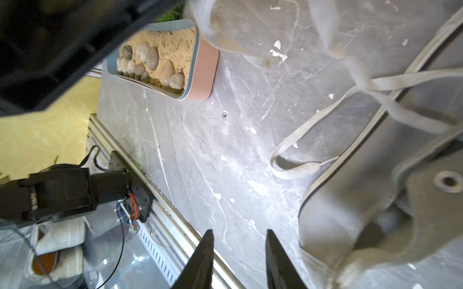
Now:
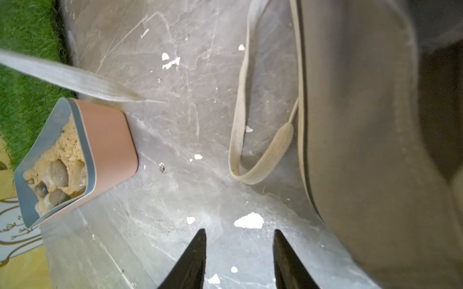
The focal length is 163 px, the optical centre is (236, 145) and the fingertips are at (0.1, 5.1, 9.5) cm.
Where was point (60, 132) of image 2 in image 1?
[168, 31]
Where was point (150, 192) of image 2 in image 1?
[206, 120]
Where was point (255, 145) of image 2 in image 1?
[292, 156]
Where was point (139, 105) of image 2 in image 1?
[234, 58]
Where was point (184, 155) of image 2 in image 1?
[244, 121]
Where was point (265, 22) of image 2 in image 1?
[358, 97]
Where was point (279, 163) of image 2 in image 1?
[297, 178]
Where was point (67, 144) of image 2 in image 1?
[169, 45]
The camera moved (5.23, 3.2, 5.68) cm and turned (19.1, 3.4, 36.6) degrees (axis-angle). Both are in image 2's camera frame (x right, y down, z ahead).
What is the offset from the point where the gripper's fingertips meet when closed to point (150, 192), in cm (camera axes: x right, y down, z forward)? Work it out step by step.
Same point in image 1: (206, 120)
Lens distortion: small
Corrected for the turn = (206, 120) rotated by (-19.1, -3.4, -36.6) degrees = (204, 198)
Parallax in x = 204 - 150 = 54 px
Pixels from centre = 204 - 236 = -32 px
Depth = (focal length * move right - pixels from centre * move ahead) / parallax = (163 * 5.23 - (-32) * 5.68) / 54 = (852.49 - (-181.76)) / 54 = 1034.25 / 54 = 19.2 cm
Right of the camera: about -10.2 cm
Down from the camera: about 5.2 cm
Offset = (right, down, depth) - fingertips = (-10.2, 5.2, 19.2) - (0.1, 5.1, 9.5) = (-10.3, 0.1, 9.7) cm
If I closed now, would that point be between the fingertips? no
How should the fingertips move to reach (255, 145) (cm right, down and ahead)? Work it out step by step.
Same point in image 1: (292, 156)
Lens distortion: small
Corrected for the turn = (292, 156) rotated by (-19.1, -3.4, -36.6) degrees = (297, 174)
Parallax in x = 297 - 255 = 42 px
Pixels from centre = 297 - 236 = 61 px
Depth = (focal length * move right - pixels from centre * move ahead) / parallax = (163 * 5.23 - 61 * 5.68) / 42 = (852.49 - 346.48) / 42 = 506.01 / 42 = 12.0 cm
Right of the camera = (x - centre x) * depth / focal length = (255 - 236) * 12.0 / 163 = 1.4 cm
Down from the camera = (y - centre y) * depth / focal length = (145 - 145) * 12.0 / 163 = 0.0 cm
Offset = (right, down, depth) - fingertips = (1.4, 0.0, 12.0) - (0.1, 5.1, 9.5) = (1.3, -5.1, 2.5) cm
If I closed now, would that point be between the fingertips? no
